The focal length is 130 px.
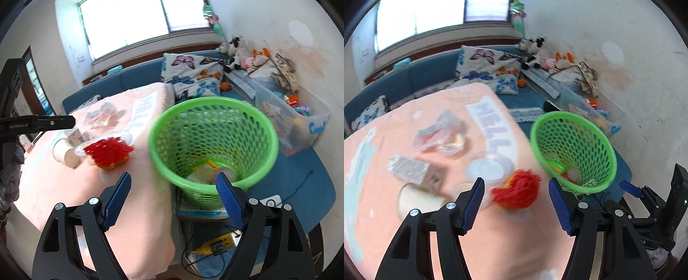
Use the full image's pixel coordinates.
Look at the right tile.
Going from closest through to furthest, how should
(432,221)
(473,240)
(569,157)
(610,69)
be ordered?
1. (432,221)
2. (473,240)
3. (569,157)
4. (610,69)

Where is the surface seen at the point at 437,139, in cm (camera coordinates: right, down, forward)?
(-16.8, -1.5, 25.1)

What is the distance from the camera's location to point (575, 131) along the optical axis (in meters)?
0.436

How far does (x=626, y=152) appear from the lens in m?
0.697

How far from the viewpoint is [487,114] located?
1.264 ft

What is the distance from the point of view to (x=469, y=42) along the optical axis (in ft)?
3.432

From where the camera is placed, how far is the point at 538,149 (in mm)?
295

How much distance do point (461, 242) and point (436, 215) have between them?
160 mm

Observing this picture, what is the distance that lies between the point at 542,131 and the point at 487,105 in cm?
19.5

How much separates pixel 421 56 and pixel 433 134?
1348mm

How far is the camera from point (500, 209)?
220mm

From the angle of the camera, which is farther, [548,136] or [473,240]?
[548,136]

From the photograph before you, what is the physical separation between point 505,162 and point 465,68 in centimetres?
101.5

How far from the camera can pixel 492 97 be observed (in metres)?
0.446

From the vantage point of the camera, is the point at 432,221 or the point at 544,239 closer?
the point at 432,221

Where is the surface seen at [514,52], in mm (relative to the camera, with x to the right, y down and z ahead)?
(-14, -936, 1081)

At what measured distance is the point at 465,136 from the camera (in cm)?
31.9
